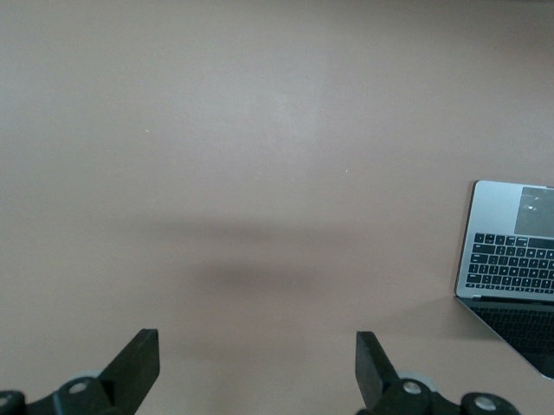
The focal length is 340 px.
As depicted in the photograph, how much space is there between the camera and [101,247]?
0.56 metres

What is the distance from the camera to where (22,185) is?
0.53 meters

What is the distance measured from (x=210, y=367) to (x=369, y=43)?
0.61 meters

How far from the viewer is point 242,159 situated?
1.791ft

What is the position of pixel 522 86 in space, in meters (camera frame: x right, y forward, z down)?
(0.402, 0.551, -0.208)

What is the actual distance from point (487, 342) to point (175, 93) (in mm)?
707

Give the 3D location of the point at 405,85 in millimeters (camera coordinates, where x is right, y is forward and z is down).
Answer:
(204, 541, -205)

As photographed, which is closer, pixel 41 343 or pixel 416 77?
pixel 416 77

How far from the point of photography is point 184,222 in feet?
1.83

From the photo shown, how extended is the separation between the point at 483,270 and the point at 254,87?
505 mm

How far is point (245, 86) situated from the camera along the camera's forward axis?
1.734 ft

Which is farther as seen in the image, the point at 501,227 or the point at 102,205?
the point at 501,227

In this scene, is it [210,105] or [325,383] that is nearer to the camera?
[210,105]

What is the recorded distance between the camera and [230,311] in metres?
0.58

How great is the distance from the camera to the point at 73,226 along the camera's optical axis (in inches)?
21.59

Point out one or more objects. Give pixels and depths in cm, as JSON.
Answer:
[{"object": "laptop", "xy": [511, 255], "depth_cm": 59.0}]

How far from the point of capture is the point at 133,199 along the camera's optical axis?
0.55 metres

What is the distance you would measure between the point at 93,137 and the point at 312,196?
0.36 metres
